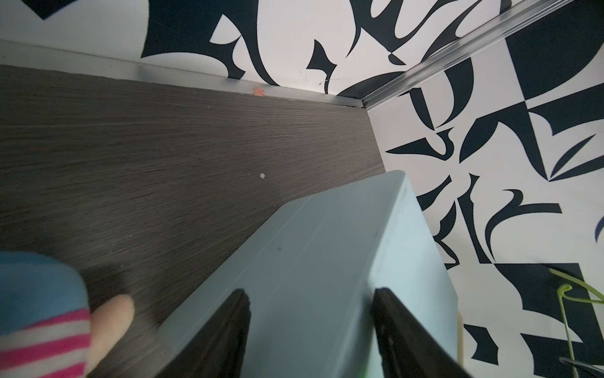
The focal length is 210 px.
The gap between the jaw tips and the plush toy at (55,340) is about 0.109 m.
